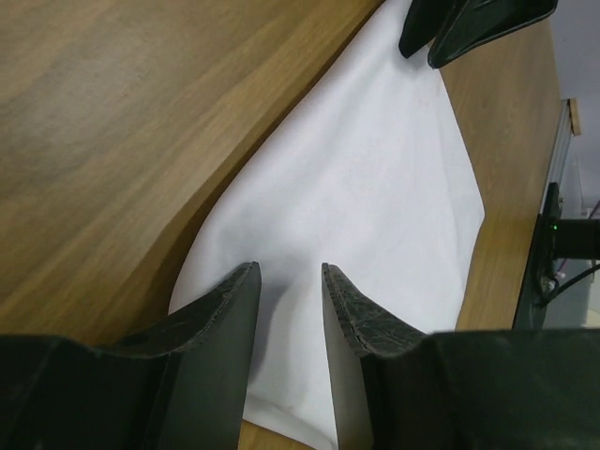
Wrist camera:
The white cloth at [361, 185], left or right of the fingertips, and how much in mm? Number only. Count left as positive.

-40

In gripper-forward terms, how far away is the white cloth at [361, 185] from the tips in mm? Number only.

71

